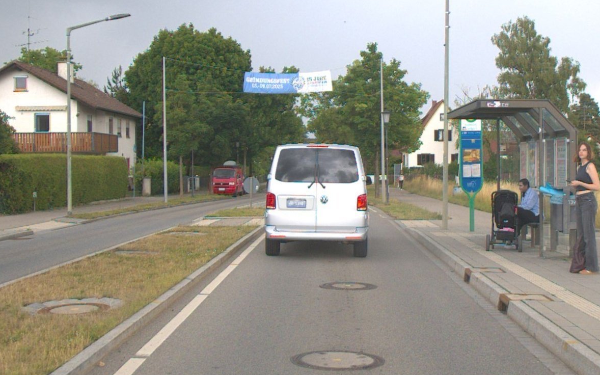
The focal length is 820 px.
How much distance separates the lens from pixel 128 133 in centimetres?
6509

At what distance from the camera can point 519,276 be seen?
10.9 meters

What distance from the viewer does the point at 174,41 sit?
67755 mm

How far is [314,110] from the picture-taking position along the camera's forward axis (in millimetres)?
57126

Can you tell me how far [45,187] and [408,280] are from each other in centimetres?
2338

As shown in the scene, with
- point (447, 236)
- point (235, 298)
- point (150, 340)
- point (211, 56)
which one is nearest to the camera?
point (150, 340)

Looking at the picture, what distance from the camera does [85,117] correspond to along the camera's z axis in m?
56.6

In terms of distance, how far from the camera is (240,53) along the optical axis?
70.4m

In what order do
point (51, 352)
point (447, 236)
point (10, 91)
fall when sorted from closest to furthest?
point (51, 352)
point (447, 236)
point (10, 91)

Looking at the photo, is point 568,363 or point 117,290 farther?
point 117,290

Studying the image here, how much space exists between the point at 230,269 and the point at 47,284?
2.94 m

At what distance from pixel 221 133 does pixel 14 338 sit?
142 feet

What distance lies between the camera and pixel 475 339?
762 centimetres

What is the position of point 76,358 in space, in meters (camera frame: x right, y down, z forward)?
(-1.71, 1.24, 6.39)

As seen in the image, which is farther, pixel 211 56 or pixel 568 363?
pixel 211 56

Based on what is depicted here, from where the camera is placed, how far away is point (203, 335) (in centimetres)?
776

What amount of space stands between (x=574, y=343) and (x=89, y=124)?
53.7 meters

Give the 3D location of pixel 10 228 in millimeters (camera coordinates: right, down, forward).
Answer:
(-8218, 1100, 23843)

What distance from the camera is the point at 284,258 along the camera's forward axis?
564 inches

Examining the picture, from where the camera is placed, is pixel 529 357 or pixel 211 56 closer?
pixel 529 357

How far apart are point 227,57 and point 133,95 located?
9.06 metres

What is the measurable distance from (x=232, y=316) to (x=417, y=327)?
1938 mm

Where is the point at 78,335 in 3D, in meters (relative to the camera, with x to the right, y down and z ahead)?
(-1.95, 1.24, 7.39)
